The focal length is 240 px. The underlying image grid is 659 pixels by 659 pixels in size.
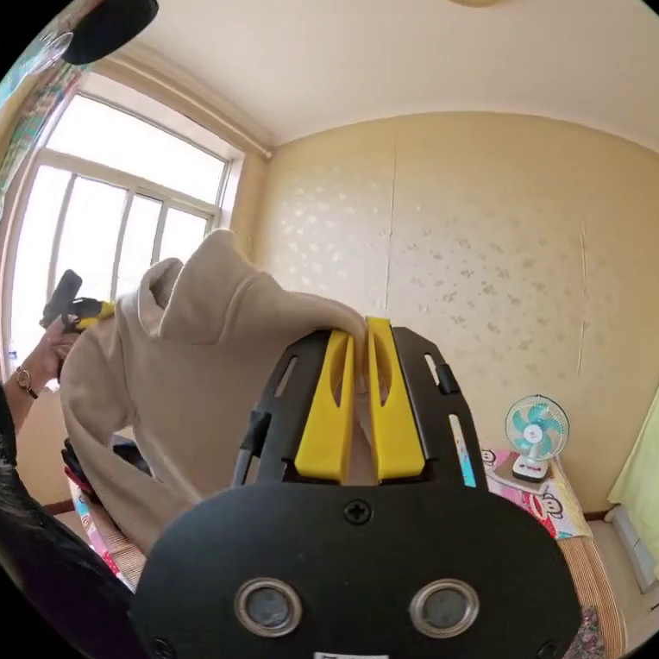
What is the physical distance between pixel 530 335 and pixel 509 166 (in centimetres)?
129.1

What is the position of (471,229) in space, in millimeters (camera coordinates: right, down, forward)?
(1033, -745, 1515)

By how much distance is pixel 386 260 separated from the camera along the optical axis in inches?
75.20

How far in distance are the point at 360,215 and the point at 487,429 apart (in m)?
2.06

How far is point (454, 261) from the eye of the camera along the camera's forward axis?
1.61m

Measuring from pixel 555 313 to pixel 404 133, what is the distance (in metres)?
2.00

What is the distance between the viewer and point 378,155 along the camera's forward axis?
1.91m

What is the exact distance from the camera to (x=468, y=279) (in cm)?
155.1

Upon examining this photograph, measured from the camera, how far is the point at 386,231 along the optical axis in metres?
1.90

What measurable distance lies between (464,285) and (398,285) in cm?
51.2

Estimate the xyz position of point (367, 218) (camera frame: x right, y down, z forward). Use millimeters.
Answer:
(325, -974, 1998)

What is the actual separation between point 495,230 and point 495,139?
84.9 centimetres

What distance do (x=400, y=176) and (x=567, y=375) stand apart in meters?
2.04

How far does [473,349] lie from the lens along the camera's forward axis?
154.7 centimetres

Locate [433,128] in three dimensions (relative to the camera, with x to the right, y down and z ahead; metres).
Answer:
(0.879, -1.795, 1.594)

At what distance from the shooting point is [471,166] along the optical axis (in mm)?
1459

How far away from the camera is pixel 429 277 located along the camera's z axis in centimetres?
171.9

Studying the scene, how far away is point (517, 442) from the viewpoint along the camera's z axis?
1.10m
